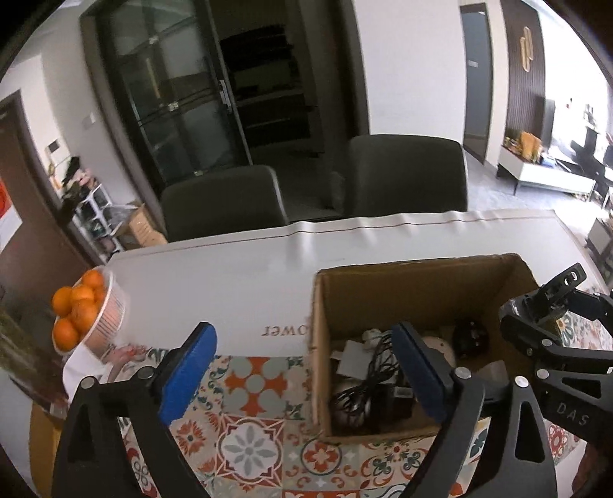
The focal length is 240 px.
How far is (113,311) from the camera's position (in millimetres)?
379

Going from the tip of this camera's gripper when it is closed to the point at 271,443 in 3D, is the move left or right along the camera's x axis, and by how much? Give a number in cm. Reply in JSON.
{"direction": "left", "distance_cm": 4.1}

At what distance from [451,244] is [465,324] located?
207 mm

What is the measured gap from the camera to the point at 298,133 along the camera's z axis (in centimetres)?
282.6

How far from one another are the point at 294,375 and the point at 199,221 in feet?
1.567

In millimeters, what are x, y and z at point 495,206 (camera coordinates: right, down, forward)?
(1717, -484, 1554)

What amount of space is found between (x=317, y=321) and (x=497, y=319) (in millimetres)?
244

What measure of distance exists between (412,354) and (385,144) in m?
0.632

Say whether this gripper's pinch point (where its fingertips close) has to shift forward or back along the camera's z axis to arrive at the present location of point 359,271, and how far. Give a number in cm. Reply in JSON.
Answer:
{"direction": "forward", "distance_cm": 8.4}

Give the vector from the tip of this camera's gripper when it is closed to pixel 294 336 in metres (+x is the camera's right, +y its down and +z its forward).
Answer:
(-0.014, 0.080, 0.211)

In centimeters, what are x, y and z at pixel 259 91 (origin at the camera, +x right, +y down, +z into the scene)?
(-57.3, -219.7, 245.6)

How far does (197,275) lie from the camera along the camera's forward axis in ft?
1.540

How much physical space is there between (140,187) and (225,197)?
1289 mm

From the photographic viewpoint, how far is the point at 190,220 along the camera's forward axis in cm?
59.2

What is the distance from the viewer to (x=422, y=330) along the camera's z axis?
11.58 inches

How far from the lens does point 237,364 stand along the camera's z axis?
0.321 meters

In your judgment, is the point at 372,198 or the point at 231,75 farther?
the point at 231,75

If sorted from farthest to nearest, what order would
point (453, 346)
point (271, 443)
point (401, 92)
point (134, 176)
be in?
point (134, 176) > point (401, 92) > point (453, 346) > point (271, 443)

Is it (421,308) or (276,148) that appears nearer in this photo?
(421,308)

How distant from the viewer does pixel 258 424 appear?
0.254 metres

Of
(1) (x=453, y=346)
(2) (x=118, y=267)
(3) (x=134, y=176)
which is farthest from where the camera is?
(3) (x=134, y=176)

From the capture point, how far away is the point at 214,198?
0.559m

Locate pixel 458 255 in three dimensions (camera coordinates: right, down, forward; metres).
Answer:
(0.299, -0.010, 0.387)

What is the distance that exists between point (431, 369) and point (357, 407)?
0.179 metres

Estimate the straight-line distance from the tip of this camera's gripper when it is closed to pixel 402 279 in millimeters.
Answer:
132

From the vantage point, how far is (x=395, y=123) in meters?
1.046
